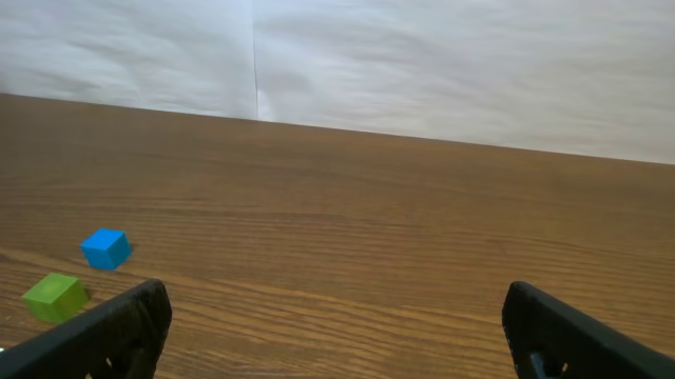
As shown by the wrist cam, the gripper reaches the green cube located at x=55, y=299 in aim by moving down.
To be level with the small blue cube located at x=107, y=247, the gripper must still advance 6.9 inches.
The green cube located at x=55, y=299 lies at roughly 10.2 inches from the camera.
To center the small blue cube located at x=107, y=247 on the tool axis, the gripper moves 8.4 inches to the left and 4.7 inches down.
